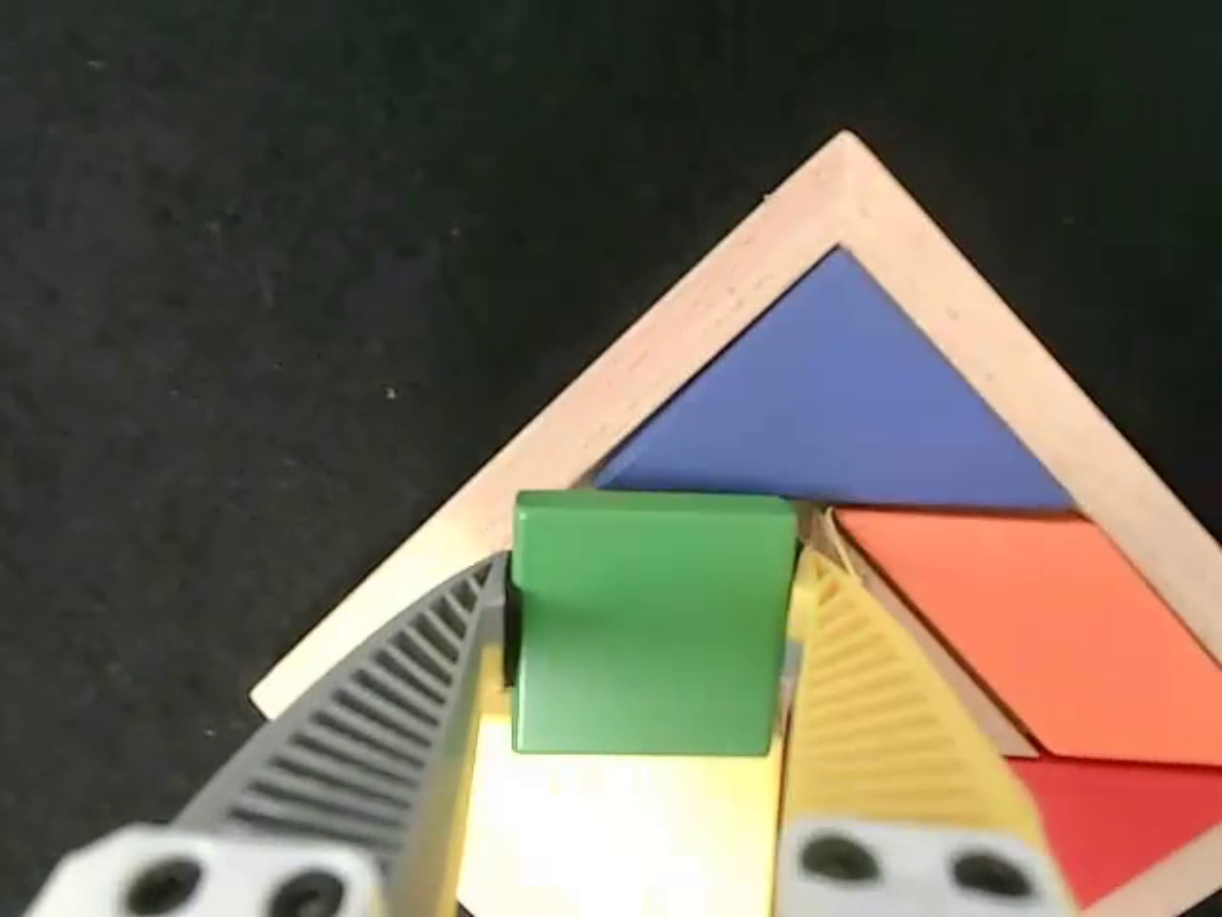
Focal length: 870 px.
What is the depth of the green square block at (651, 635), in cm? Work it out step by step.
Actual size ~ 3.8 cm
Endpoints: (649, 754), (654, 494)
Size in the image = sqrt((654 - 649)**2 + (754 - 494)**2) = 260 px
Distance = focal length * actual size / size in the image = 870 * 3.8 / 260 = 12.7 cm
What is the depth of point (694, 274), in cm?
12.2
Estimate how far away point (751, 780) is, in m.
0.137
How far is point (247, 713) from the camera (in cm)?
14.3
